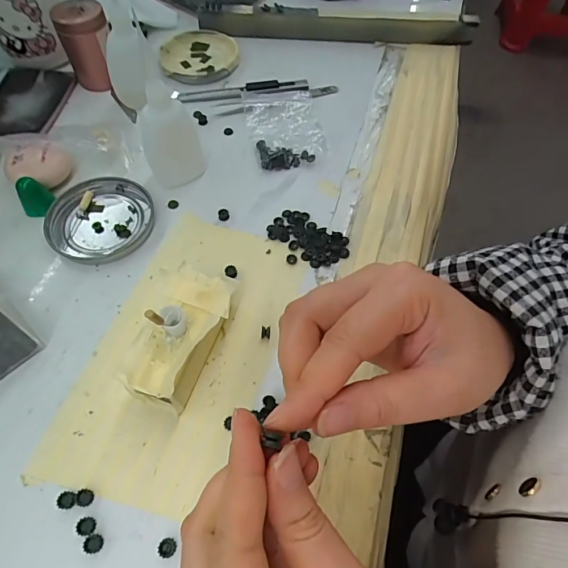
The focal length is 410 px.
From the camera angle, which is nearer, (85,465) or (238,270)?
(85,465)

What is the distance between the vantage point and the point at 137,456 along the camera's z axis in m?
0.236

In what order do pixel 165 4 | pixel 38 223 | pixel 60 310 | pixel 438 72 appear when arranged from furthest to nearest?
pixel 165 4 → pixel 438 72 → pixel 38 223 → pixel 60 310

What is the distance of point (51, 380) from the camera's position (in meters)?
0.257

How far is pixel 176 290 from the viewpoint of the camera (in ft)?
0.828

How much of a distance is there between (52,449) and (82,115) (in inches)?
12.29

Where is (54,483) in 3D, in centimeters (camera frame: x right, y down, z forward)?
(-12.8, 11.2, 22.8)

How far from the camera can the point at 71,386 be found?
0.256 m

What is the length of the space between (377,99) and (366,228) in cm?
16.4

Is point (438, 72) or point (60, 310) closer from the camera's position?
point (60, 310)

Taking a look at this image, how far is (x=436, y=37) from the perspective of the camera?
0.441 meters

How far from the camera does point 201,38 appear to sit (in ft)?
1.452

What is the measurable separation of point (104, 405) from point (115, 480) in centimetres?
4.4

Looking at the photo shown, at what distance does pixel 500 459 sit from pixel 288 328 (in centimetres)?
15.5

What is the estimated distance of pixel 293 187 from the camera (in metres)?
0.340

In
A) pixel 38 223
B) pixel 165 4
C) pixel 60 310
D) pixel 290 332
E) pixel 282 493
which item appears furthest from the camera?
pixel 165 4

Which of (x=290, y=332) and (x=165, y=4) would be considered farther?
(x=165, y=4)

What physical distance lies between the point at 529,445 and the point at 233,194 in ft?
0.864

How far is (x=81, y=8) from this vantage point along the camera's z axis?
1.178ft

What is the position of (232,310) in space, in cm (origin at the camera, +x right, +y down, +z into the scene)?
(-3.5, 1.8, 28.1)

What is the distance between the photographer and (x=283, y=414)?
15.2cm

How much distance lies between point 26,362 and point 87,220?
0.117 metres

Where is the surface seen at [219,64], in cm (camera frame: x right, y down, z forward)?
(-6.8, -23.1, 42.9)
